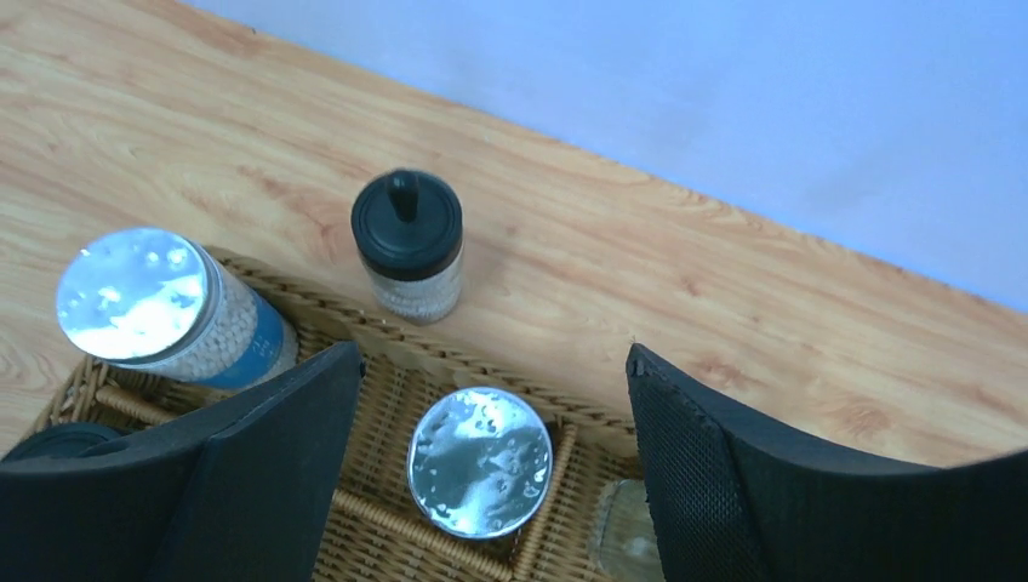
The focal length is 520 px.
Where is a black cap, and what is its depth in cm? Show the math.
Pixel: (405, 217)
Edges: (352, 224), (461, 224)
Size in pixels = 461 - 352 = 109 px
Physical size: about 6.0 cm
Depth = focal length * physical size / size in pixels = 520 * 6.0 / 109 = 28.6 cm
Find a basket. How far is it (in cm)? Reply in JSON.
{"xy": [383, 545], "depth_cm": 32.4}
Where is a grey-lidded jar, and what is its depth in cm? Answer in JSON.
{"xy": [159, 312], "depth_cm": 20.9}
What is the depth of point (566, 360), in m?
0.384
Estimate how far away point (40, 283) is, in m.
0.364
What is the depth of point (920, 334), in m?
0.421
